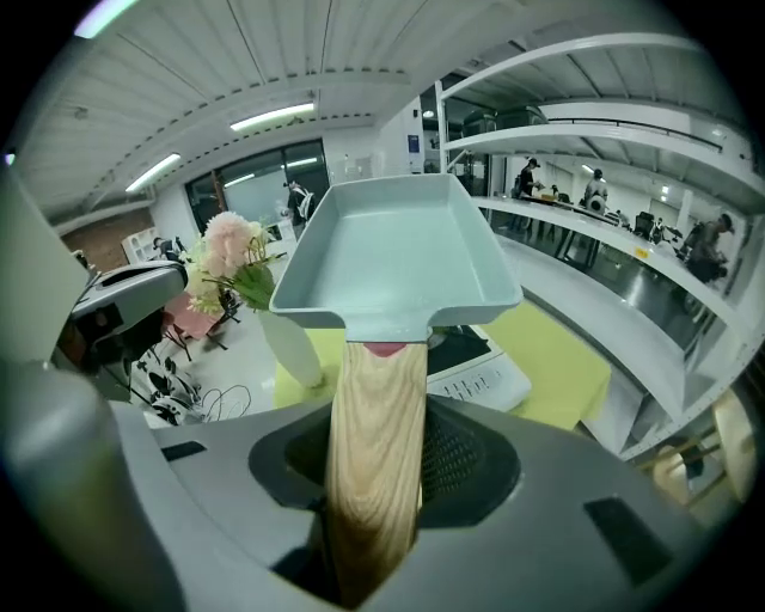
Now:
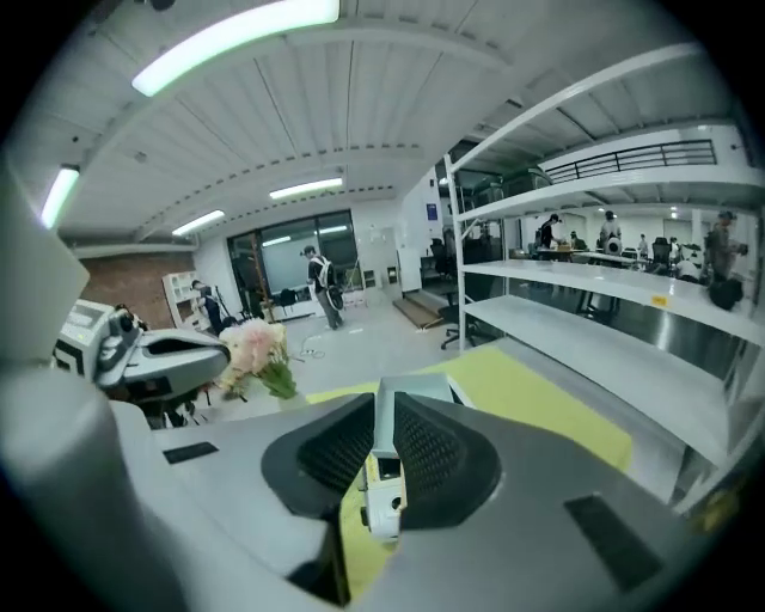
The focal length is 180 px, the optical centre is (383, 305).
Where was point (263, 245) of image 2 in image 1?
[225, 186]
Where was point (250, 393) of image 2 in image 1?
[229, 340]
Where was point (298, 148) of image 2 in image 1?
[264, 73]
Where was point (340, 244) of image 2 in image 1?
[311, 177]
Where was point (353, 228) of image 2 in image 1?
[325, 159]
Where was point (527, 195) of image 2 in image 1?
[522, 130]
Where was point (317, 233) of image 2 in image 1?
[284, 167]
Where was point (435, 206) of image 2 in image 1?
[418, 138]
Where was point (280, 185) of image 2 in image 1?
[242, 116]
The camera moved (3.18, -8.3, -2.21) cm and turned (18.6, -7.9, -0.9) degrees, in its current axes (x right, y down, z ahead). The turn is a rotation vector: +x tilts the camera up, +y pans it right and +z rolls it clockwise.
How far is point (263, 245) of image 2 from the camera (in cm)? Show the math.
Same point in image 1: (225, 186)
Lens distortion: too large to triangulate
Depth: about 417.6 cm
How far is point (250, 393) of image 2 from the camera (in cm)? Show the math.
Same point in image 1: (229, 340)
Lens distortion: too large to triangulate
Depth: about 169.3 cm
